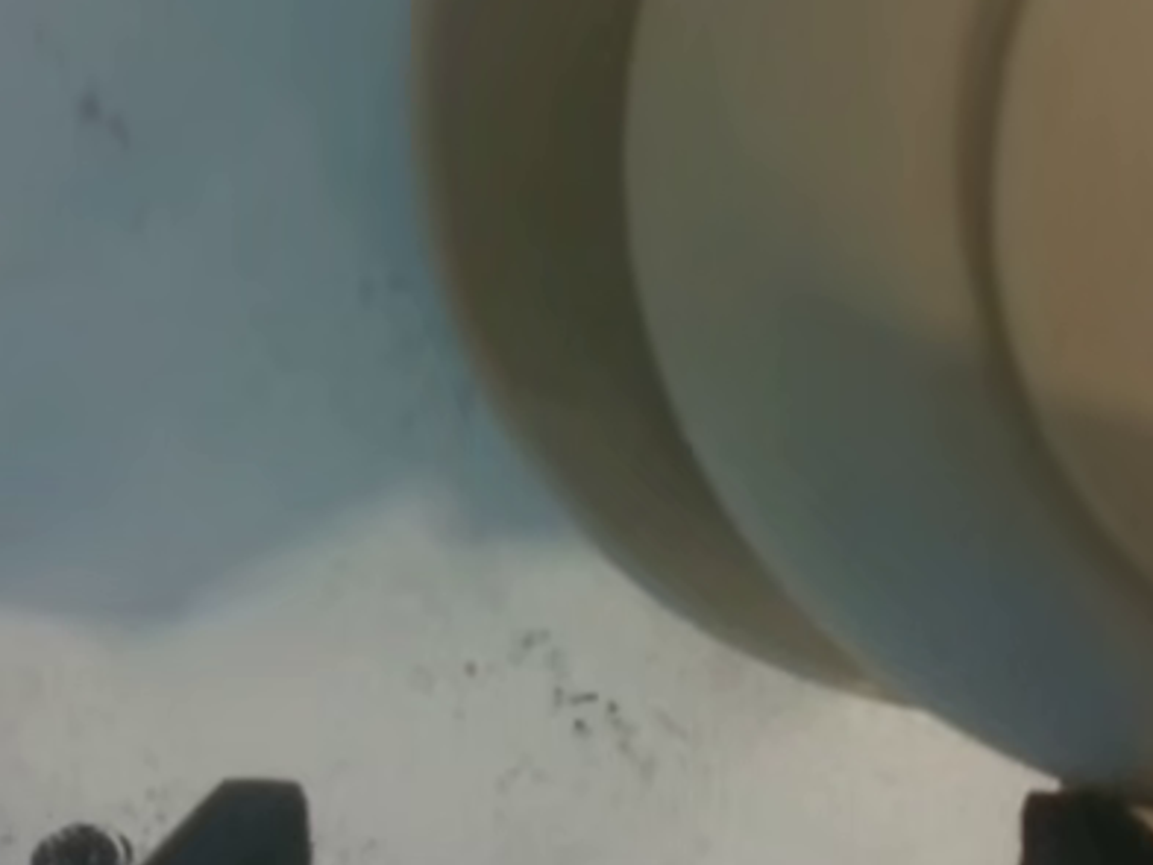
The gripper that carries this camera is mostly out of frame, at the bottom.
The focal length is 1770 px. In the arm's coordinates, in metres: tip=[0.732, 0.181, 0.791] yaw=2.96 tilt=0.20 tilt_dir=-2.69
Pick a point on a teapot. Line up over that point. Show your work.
Teapot: at (1069, 274)
Going straight down, the gripper lands at: (572, 594)
Gap right in the image ≈ 0.017 m
Gap up in the image ≈ 0.044 m
Image right, in the arm's axes = (cos(yaw), sin(yaw)) = (cos(2.96), sin(2.96)) = (-0.984, 0.181)
Image up, in the arm's axes = (-sin(yaw), cos(yaw)) = (-0.181, -0.984)
Move = gap right · image right + gap up · image up = 0.017 · (-0.984, 0.181) + 0.044 · (-0.181, -0.984) = (-0.025, -0.040) m
Goal = tip + move = (0.732, 0.181) + (-0.025, -0.040) = (0.707, 0.141) m
Length of the move = √((-0.025)² + (-0.040)²) = 0.047 m
Lined up before the move (within 0.02 m)? 0.047 ≥ 0.02, so no
